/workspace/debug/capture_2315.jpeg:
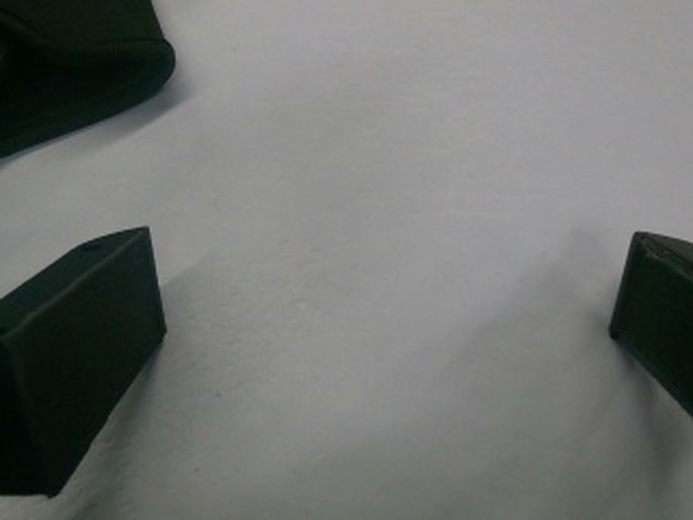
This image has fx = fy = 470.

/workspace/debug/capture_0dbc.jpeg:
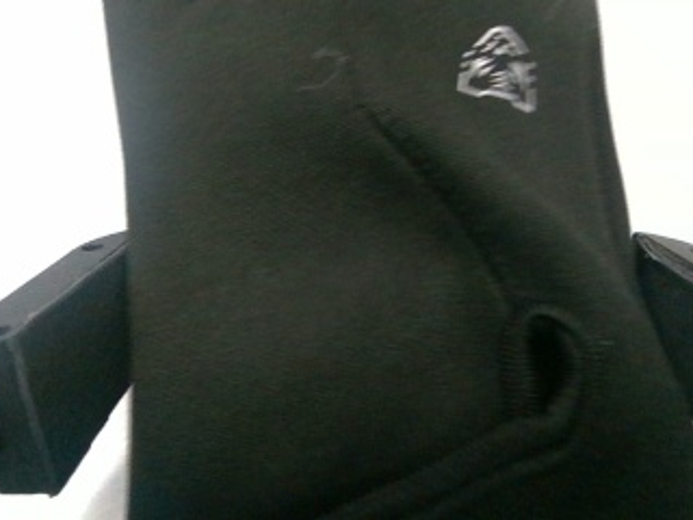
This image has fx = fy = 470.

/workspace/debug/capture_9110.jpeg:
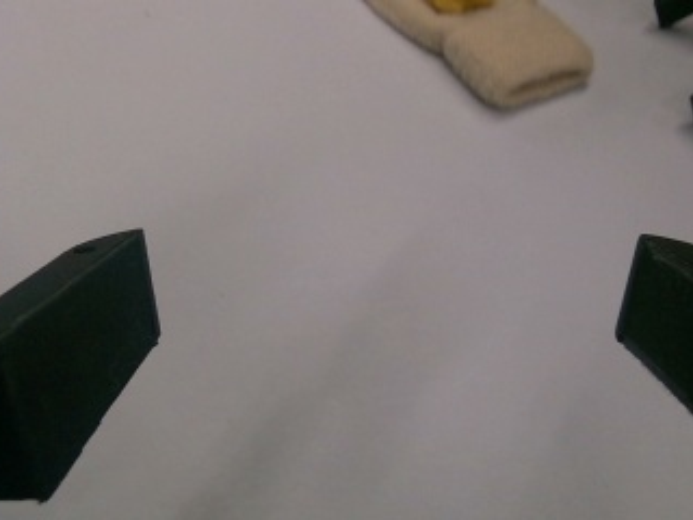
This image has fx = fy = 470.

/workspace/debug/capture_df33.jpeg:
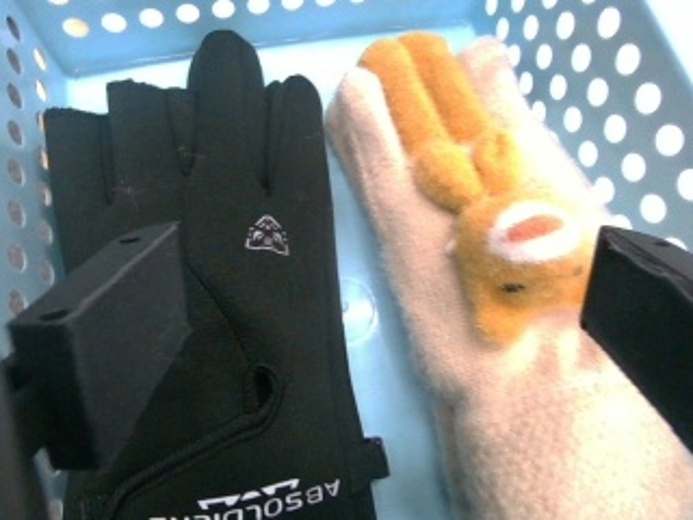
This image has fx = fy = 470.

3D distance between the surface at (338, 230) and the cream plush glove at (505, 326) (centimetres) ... 7.9
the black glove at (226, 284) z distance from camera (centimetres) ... 14.2
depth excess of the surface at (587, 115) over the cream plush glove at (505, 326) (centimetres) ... 3.1
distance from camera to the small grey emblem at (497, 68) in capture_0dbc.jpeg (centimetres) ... 7.0
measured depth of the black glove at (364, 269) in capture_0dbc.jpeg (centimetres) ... 6.4
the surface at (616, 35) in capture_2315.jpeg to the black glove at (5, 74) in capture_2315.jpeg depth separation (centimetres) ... 2.7
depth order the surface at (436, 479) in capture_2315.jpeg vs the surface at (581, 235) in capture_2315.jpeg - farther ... surface at (581, 235) in capture_2315.jpeg
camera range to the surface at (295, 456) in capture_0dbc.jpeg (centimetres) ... 6.1
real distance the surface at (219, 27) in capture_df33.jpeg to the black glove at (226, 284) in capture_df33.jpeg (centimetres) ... 12.4
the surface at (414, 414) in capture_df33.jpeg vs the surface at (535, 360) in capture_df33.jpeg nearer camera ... surface at (535, 360) in capture_df33.jpeg
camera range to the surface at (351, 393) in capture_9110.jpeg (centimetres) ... 16.7
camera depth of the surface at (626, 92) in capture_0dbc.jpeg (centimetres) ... 10.8
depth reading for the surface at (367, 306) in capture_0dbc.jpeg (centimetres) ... 6.3
